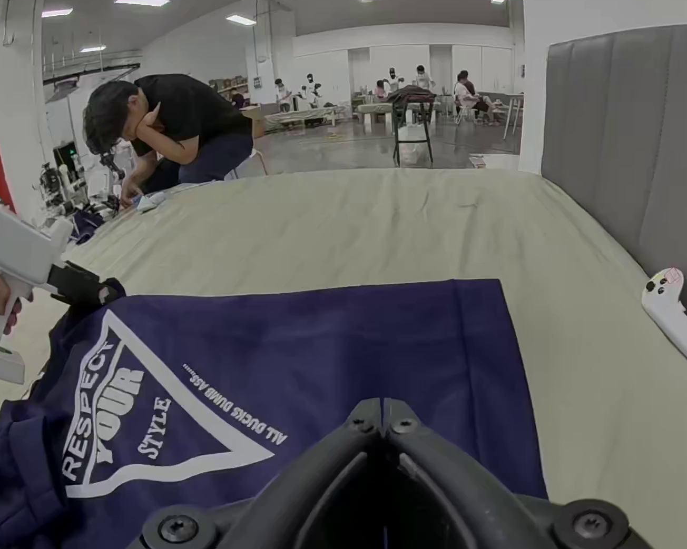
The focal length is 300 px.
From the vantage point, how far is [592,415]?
168 mm

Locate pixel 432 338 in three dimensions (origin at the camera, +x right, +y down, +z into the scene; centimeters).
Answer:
(7.8, 5.7, 25.5)

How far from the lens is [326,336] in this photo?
27.7cm

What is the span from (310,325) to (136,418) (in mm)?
193

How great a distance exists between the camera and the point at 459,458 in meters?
0.070

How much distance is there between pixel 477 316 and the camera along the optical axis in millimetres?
263

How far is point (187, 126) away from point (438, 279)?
1.113 meters

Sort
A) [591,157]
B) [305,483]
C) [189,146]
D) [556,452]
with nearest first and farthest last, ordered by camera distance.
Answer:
1. [305,483]
2. [556,452]
3. [591,157]
4. [189,146]

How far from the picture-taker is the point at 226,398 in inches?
9.15

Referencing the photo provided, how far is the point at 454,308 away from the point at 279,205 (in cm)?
48.8

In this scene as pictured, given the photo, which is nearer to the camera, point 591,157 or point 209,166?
point 591,157

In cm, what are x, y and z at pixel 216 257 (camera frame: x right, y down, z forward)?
(-21.2, -2.8, 47.7)

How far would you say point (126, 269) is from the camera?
1.634ft

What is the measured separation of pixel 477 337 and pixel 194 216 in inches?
26.71

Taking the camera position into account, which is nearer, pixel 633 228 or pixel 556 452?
pixel 556 452

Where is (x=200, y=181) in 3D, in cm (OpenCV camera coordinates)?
(-58.8, -37.1, 110.8)

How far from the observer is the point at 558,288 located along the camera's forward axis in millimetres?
301

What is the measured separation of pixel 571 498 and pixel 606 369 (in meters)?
0.135

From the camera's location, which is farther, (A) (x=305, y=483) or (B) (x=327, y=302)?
(B) (x=327, y=302)

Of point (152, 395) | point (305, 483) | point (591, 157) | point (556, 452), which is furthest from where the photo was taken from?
point (591, 157)

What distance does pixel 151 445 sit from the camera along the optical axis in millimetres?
193

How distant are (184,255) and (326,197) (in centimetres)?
32.5

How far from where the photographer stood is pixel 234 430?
21.2cm
